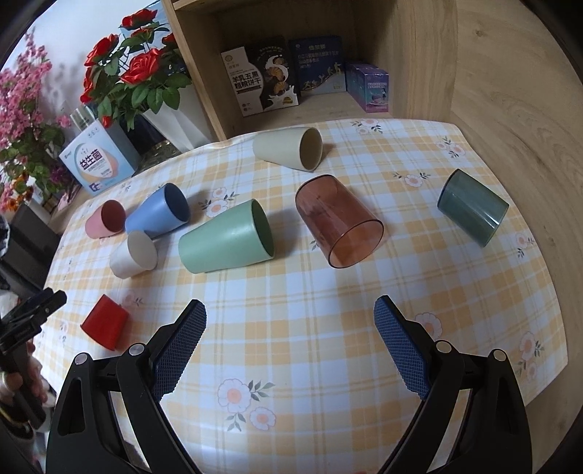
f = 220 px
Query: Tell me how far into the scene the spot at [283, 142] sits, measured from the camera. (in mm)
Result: Looks like 319 mm.
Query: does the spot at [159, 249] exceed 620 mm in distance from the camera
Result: no
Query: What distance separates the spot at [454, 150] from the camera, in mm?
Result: Approximately 330 mm.
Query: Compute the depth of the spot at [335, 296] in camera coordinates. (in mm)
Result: Roughly 233 mm from the viewpoint.
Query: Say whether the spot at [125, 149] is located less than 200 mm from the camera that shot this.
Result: no
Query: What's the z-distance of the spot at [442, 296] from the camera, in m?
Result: It's 0.203 m away.
